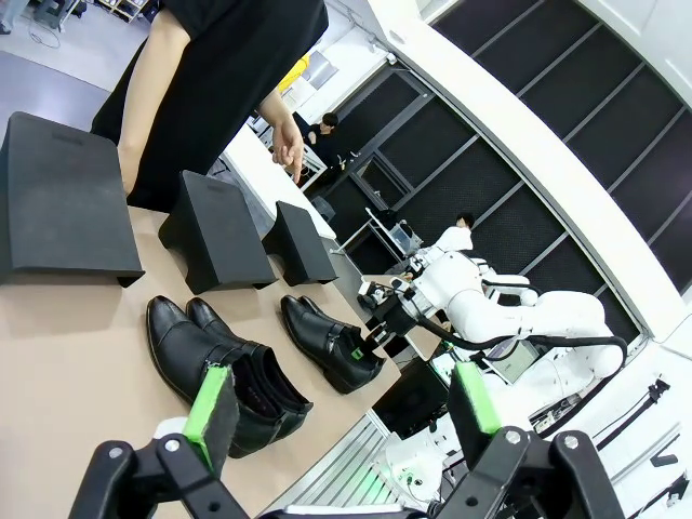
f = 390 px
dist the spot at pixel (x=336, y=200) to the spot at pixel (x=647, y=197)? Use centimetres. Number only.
381.2

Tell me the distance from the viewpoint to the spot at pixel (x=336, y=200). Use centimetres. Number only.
504.9

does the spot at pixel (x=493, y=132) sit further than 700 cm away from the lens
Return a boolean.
false

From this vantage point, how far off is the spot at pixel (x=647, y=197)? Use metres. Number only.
3.338

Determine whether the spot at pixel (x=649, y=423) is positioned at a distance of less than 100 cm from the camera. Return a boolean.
false

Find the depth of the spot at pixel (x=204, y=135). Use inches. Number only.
31.6

